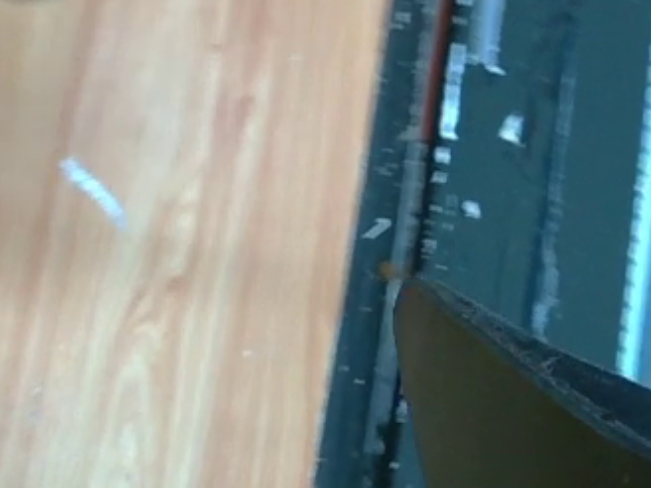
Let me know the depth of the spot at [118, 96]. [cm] approx. 30.6 centimeters
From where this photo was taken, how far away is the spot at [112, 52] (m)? approx. 0.305 meters
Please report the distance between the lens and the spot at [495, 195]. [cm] approx. 40.2 centimeters
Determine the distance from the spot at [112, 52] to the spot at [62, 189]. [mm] approx. 54 millimeters
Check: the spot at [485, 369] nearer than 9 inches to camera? yes
